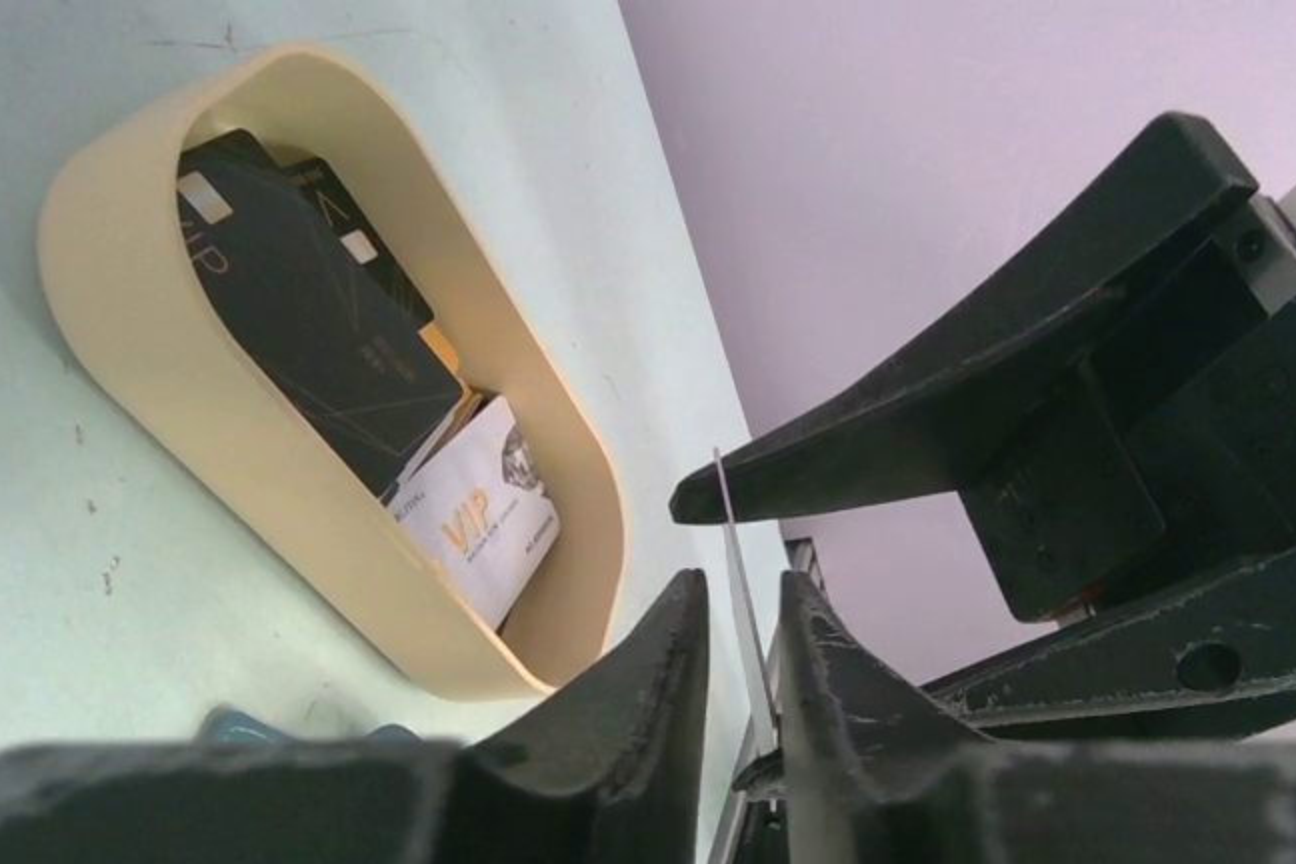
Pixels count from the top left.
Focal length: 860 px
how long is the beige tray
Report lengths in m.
0.164 metres
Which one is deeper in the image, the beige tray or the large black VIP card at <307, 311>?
the large black VIP card
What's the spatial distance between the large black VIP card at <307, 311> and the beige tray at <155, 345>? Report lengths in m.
0.044 metres
